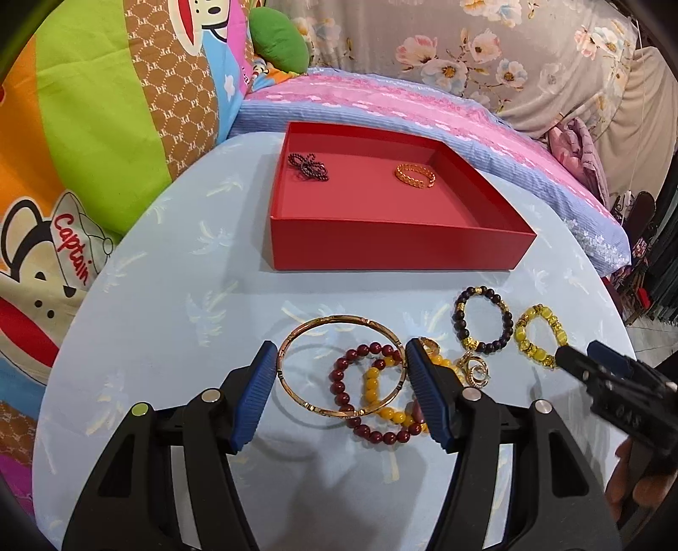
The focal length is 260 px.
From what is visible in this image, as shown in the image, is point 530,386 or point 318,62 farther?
point 318,62

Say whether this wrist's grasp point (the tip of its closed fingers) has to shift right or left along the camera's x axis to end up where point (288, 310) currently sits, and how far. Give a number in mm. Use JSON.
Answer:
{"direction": "left", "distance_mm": 34}

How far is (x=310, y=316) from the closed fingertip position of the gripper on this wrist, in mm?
50

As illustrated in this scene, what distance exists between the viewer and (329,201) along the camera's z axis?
0.269 m

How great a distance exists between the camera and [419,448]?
123mm

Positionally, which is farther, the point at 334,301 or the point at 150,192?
the point at 150,192

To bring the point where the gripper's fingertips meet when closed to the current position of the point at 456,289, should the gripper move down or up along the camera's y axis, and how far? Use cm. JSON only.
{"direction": "up", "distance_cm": 2.3}

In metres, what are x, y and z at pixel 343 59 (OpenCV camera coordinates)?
(0.022, -0.986, 0.893)

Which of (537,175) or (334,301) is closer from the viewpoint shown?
(334,301)

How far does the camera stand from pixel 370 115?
440 mm

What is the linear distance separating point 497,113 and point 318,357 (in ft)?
4.678

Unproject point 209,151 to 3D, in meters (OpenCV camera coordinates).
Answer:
(-0.202, -0.192, 0.336)

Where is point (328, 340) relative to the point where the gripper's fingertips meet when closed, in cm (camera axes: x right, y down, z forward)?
(-0.7, 0.7, 3.6)

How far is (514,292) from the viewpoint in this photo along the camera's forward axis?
218 mm

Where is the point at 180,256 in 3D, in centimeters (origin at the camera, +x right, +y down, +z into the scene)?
(-13.5, -1.6, 19.3)

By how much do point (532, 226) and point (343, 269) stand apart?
1.074ft

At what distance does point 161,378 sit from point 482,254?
266mm

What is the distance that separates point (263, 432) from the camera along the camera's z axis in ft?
0.396

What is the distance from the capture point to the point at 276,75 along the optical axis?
24.08 inches

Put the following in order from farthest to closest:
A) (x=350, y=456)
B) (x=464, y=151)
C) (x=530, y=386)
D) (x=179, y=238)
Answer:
(x=464, y=151), (x=179, y=238), (x=530, y=386), (x=350, y=456)

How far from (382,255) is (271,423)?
13.9cm

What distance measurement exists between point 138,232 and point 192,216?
0.062 metres

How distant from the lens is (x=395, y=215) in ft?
0.881

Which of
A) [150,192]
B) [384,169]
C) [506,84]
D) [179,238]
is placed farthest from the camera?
[506,84]

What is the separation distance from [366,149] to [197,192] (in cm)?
24.5

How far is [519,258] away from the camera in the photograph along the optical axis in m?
0.220

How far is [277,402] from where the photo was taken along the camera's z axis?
5.28 inches
